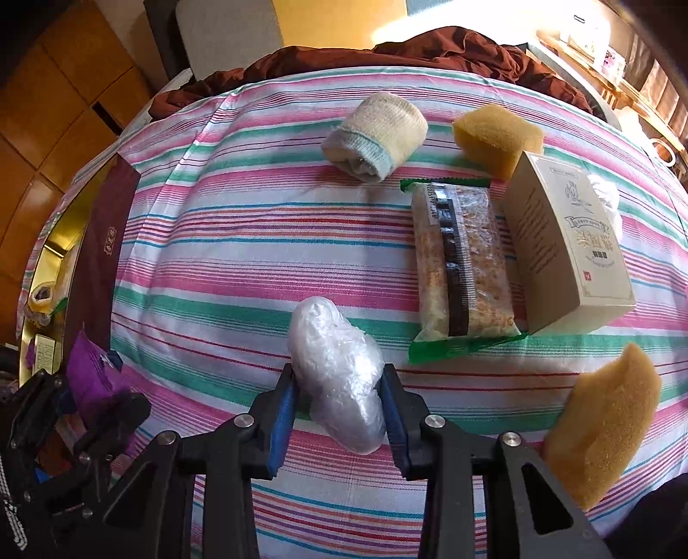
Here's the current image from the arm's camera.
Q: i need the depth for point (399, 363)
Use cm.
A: ~13.0 cm
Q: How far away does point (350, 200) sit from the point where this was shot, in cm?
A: ~16.9 cm
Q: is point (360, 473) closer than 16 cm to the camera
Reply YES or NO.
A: YES
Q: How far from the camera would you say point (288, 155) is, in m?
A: ~0.196 m
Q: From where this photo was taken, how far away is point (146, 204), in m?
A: ~0.219 m
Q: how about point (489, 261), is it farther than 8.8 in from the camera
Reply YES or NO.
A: NO
